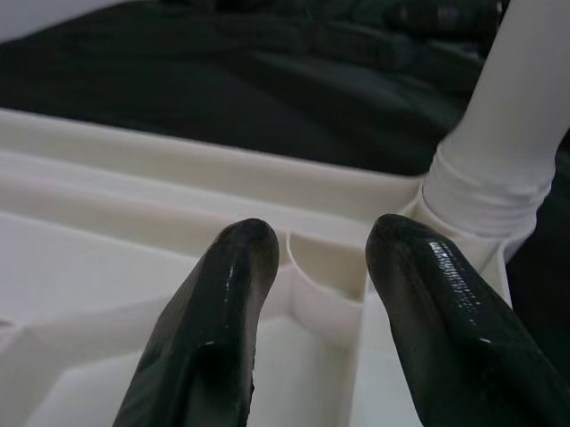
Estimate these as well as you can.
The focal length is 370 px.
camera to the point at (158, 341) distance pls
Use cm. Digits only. 6.2
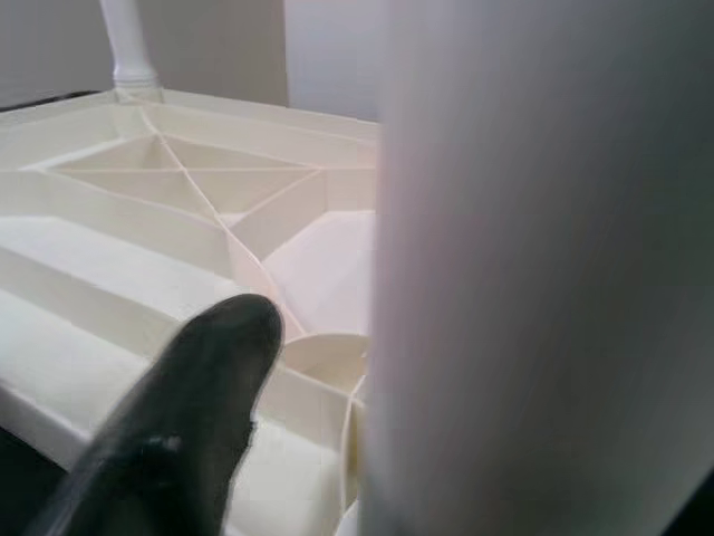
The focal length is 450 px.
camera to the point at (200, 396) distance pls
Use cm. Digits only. 6.4
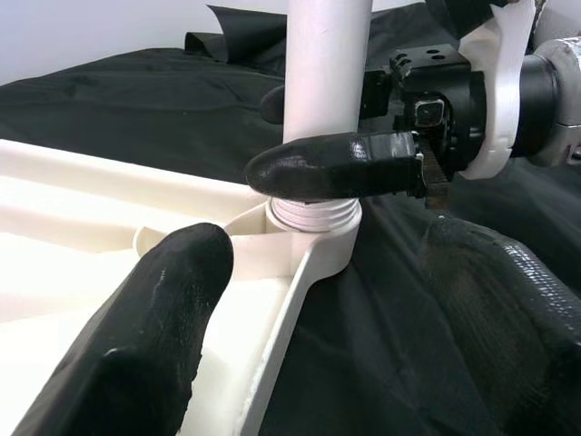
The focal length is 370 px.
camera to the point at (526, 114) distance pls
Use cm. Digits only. 15.9
